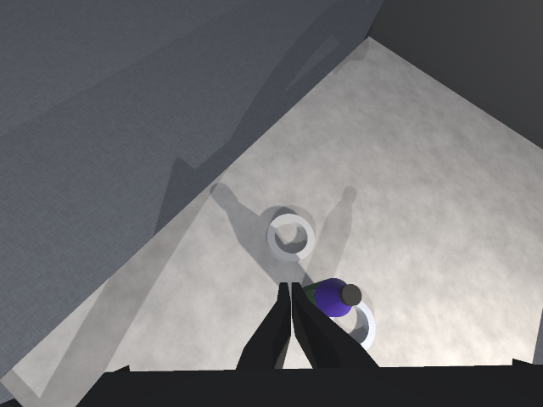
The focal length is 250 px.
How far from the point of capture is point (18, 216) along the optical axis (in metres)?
1.211

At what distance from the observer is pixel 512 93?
32.27 inches

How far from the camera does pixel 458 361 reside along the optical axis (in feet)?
1.784

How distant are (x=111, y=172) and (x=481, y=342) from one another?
1.641 metres

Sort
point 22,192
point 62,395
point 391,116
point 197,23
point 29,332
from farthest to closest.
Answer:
1. point 197,23
2. point 22,192
3. point 29,332
4. point 391,116
5. point 62,395

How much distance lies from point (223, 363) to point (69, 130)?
159.7 centimetres

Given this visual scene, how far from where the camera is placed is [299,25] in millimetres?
2181

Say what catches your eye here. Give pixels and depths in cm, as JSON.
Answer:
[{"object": "bottle", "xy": [333, 296], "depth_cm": 38.7}]

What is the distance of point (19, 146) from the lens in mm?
1346

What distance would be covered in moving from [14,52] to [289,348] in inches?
90.72

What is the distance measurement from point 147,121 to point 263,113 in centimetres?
73.6

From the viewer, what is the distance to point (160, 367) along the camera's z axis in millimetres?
451

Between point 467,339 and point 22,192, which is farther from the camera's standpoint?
point 22,192

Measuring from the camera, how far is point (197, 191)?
1420 mm

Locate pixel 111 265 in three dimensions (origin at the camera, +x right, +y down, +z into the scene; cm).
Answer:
(-75.8, 29.6, 119.8)

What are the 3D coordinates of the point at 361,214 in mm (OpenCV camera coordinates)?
(231, 27, 647)

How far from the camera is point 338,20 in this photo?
2.306 metres

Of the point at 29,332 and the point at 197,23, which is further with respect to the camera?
the point at 197,23
